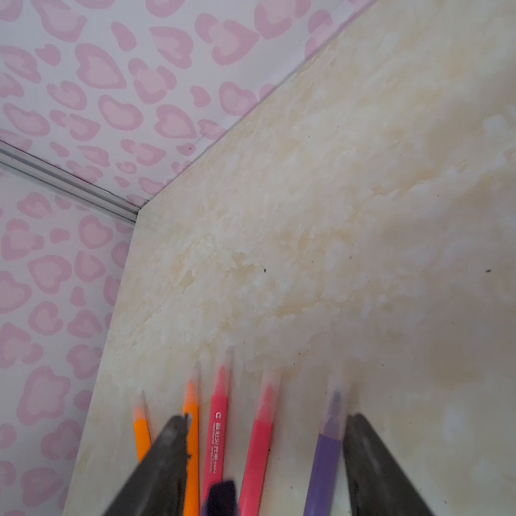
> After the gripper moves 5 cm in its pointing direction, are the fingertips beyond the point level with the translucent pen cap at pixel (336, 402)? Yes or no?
No
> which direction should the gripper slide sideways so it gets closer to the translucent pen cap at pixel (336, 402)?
Right
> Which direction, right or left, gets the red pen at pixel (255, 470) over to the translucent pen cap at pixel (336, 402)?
Right
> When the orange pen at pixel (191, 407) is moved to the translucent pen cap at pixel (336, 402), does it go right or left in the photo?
Right
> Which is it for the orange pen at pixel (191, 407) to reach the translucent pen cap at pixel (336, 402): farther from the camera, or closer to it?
Closer
